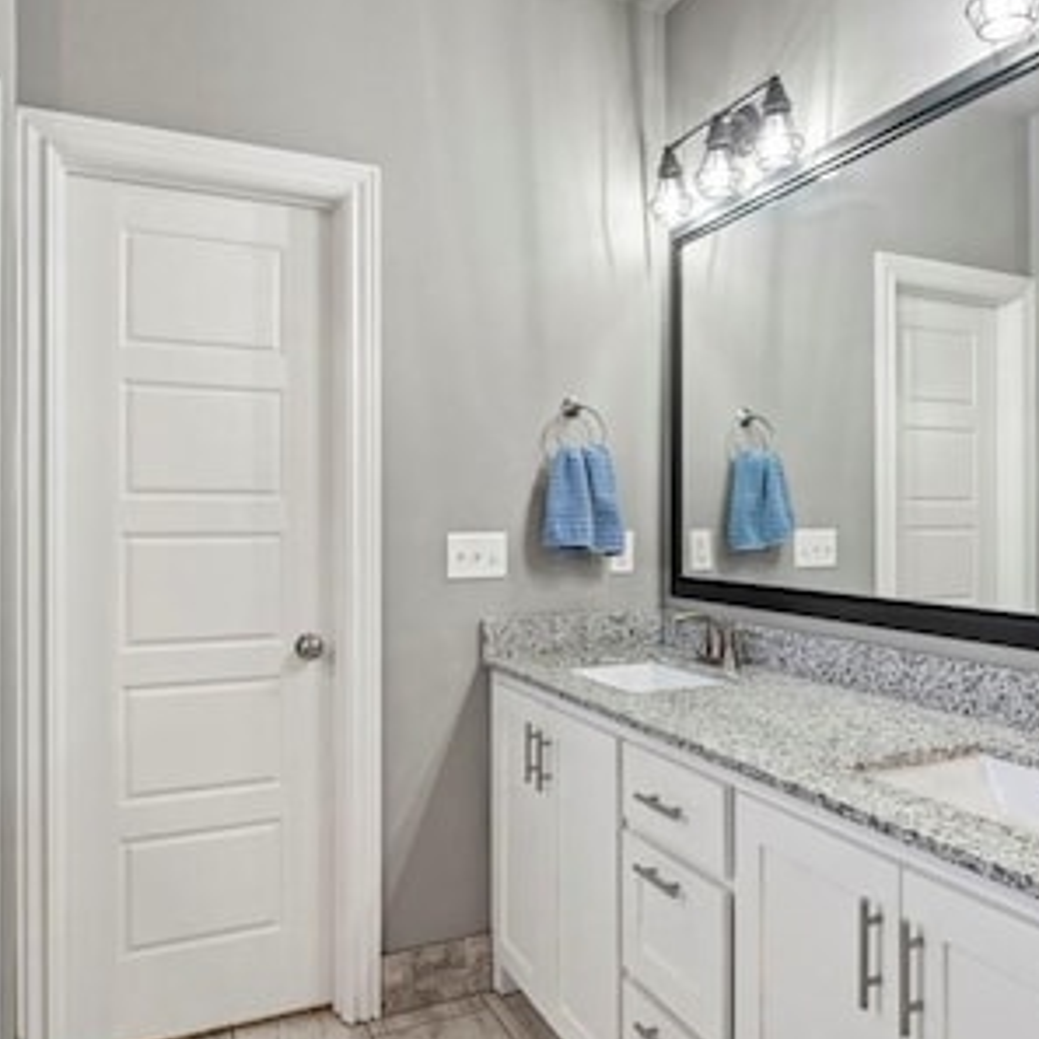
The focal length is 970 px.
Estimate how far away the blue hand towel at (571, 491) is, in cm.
250.2
